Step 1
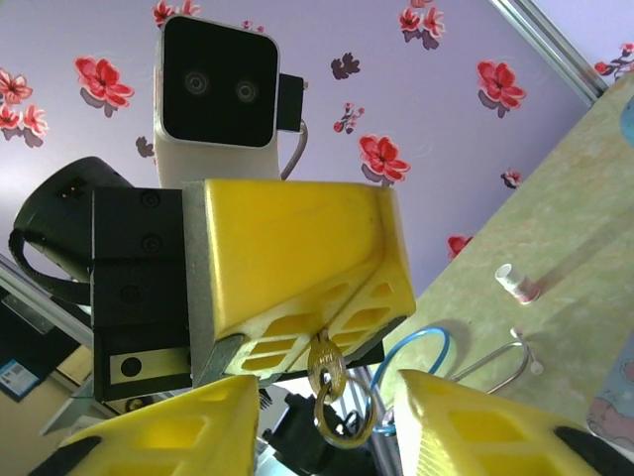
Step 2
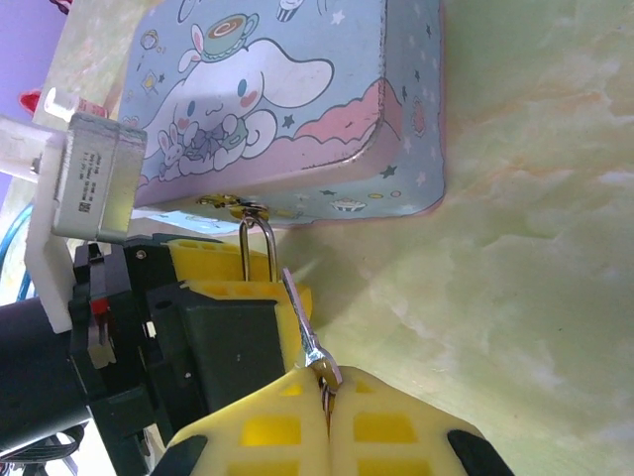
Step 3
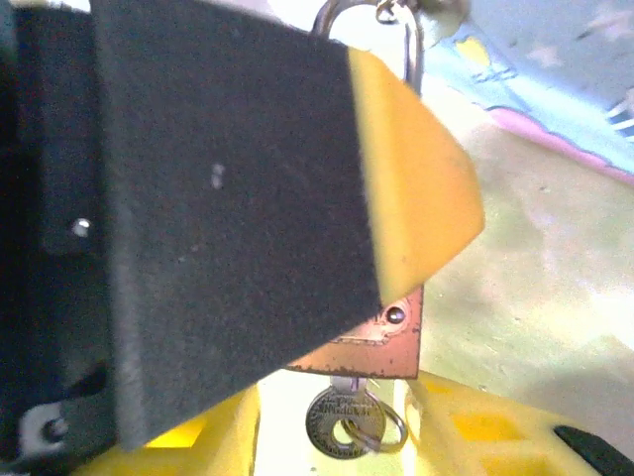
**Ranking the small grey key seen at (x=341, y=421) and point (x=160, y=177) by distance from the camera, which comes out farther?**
the small grey key seen at (x=341, y=421)

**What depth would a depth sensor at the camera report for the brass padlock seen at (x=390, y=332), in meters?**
~0.071 m

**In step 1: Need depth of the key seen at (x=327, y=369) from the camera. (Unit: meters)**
~0.092 m

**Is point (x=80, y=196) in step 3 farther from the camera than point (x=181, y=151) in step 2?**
no

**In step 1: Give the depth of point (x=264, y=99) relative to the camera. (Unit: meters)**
~0.148 m

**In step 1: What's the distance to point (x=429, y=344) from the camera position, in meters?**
~0.600 m

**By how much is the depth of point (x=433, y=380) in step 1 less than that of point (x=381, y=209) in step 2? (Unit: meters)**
0.098 m

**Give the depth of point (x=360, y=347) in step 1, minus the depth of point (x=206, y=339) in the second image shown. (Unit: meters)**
-0.035 m

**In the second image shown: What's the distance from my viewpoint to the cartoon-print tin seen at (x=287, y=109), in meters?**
~0.147 m

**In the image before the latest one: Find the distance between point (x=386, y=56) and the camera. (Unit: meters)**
~0.127 m

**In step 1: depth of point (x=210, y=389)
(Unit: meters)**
~0.081 m

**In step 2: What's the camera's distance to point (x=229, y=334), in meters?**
~0.147 m

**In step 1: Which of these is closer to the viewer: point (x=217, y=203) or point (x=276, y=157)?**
point (x=217, y=203)

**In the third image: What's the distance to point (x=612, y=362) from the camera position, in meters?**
~0.084 m

